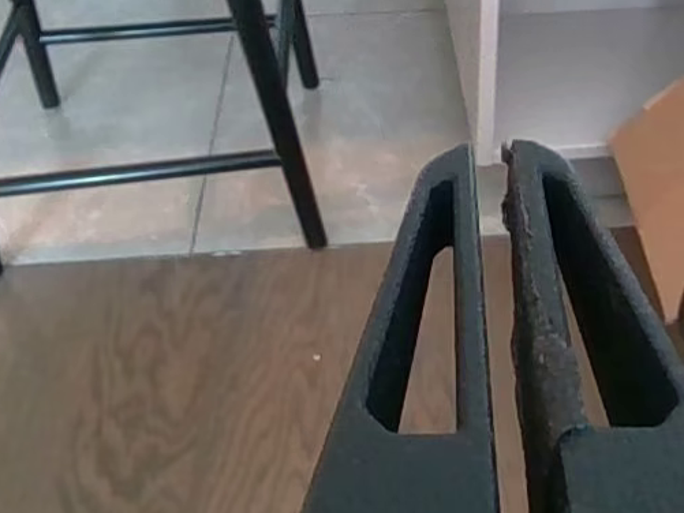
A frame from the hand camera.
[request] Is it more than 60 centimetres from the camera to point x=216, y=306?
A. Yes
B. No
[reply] A
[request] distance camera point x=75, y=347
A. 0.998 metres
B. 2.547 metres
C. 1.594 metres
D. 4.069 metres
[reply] A
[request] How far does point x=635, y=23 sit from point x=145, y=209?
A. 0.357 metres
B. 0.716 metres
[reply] B
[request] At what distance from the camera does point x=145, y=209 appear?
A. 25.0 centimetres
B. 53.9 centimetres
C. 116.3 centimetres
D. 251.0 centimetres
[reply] C
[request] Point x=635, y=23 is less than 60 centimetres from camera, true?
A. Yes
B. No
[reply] B
